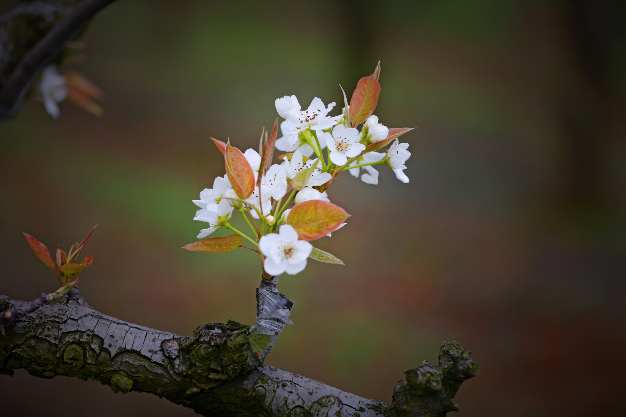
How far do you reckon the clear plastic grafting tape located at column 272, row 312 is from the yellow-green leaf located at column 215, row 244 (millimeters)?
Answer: 57
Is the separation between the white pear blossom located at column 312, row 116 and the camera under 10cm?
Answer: no
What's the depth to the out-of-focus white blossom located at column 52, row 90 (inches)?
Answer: 11.4
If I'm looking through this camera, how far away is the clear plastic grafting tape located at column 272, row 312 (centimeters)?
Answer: 26.9
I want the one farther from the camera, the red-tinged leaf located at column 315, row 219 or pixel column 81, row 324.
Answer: pixel column 81, row 324
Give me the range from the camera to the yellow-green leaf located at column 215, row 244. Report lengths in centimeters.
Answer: 25.0
